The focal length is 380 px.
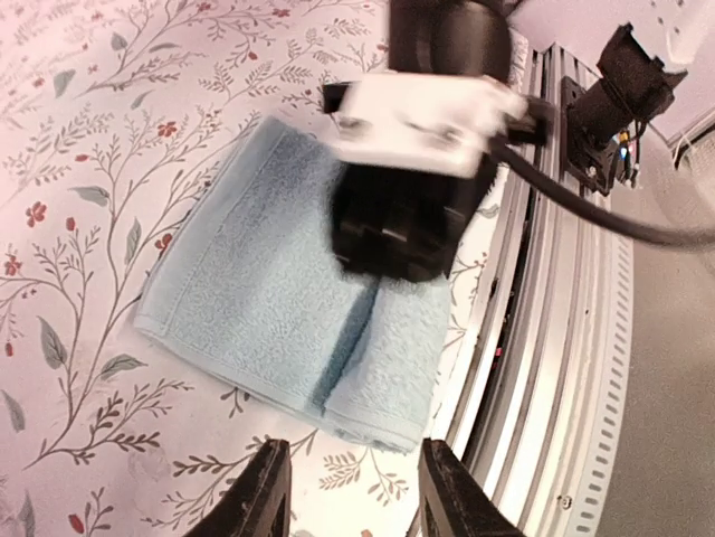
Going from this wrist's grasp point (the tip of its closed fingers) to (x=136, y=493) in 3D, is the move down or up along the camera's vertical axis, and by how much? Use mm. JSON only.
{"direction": "down", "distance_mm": 63}

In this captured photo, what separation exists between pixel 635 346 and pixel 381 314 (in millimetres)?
264

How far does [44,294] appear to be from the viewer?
0.540 ft

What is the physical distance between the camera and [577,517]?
0.202 metres

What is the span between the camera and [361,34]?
32.7cm

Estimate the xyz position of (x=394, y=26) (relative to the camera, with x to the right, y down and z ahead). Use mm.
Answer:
(17, -99, 138)

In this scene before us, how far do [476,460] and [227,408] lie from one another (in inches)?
6.24

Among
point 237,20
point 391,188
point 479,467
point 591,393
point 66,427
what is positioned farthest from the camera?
point 237,20

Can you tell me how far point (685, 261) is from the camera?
0.375 m

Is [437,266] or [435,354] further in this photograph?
[435,354]

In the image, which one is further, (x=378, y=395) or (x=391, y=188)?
(x=378, y=395)

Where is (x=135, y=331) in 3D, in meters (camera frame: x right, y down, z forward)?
(-0.115, 0.036, 0.177)

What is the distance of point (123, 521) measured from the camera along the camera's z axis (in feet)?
0.448

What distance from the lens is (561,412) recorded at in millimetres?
232

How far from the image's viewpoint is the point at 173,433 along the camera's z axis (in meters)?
0.164

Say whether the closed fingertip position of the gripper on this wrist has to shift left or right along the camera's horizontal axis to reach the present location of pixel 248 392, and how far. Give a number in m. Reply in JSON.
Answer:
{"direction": "left", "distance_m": 0.055}

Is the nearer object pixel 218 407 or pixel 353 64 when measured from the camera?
pixel 218 407

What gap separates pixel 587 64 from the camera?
0.493m

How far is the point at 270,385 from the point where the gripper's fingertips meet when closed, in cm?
10.5

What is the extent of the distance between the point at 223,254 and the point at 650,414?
380 mm

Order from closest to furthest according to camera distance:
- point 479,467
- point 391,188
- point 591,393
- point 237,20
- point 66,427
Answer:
point 391,188 → point 66,427 → point 479,467 → point 591,393 → point 237,20

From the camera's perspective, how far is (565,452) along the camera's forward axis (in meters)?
0.220

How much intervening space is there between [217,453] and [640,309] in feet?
1.246

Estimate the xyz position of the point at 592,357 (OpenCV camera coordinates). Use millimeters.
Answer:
(191, 75, 258)

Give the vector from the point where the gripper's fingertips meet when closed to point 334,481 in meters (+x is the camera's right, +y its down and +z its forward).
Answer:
(-0.010, 0.063, 0.084)

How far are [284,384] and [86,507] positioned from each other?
13.0 centimetres

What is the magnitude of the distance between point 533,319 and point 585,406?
0.083m
